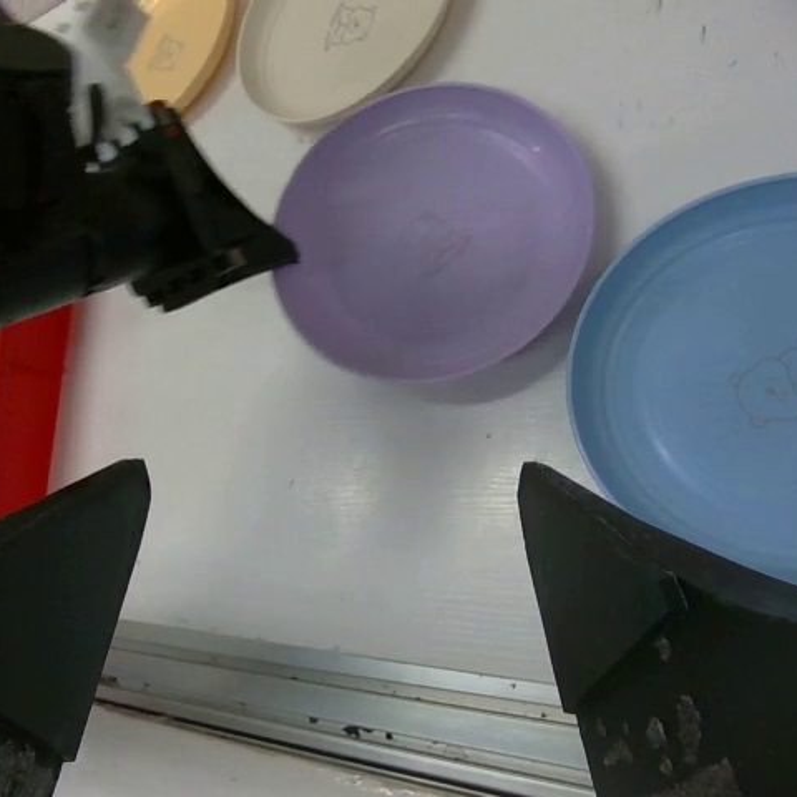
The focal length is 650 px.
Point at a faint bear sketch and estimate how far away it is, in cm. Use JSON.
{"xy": [781, 389], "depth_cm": 31.7}
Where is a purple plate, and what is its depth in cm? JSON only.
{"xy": [437, 216], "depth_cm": 42.8}
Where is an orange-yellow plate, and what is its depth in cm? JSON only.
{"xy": [180, 50], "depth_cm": 63.4}
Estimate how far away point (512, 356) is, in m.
0.395
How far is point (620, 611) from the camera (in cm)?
9.1
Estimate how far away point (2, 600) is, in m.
0.089
